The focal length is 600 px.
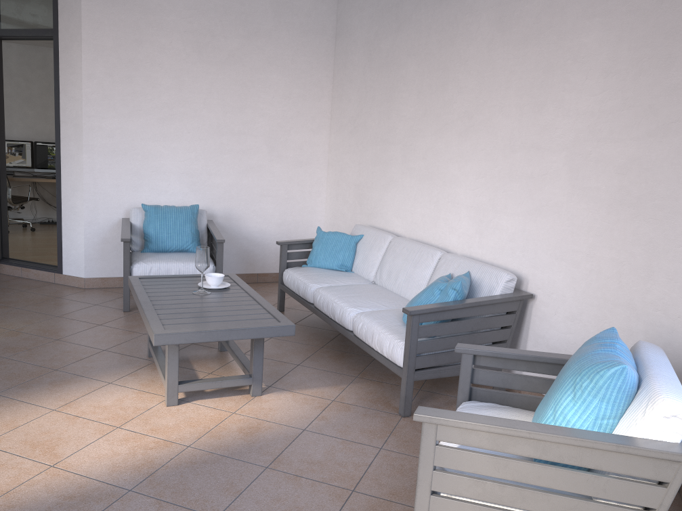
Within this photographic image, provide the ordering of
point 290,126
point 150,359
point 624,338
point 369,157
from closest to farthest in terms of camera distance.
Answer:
point 624,338 < point 150,359 < point 369,157 < point 290,126

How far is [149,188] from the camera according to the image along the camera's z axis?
17.9 feet

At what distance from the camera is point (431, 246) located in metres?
4.39

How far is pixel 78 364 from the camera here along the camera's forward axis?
364 cm

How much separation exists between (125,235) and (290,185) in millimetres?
1811

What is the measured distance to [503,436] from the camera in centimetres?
178

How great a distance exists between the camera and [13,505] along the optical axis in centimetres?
224

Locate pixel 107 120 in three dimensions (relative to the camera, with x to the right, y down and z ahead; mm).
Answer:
(-2024, -1168, 5202)

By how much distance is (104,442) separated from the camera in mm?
2742

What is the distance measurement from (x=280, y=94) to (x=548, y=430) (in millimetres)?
4679

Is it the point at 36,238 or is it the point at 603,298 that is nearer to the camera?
the point at 603,298

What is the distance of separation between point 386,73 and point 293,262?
69.1 inches

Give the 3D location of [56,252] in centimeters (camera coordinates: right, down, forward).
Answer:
(-349, -3, 736)

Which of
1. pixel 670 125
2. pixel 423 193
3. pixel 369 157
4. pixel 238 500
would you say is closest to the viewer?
pixel 238 500

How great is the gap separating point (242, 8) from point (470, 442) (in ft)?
15.8

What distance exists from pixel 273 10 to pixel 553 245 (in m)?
3.68

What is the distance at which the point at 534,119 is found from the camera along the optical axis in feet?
11.2

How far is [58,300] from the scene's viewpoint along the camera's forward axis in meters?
4.97

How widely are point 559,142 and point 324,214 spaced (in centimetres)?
326

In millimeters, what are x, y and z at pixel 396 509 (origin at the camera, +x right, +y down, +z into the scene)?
(220, 1006, 2379)

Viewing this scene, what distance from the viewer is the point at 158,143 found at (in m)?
5.41

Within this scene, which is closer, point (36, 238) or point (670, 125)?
point (670, 125)
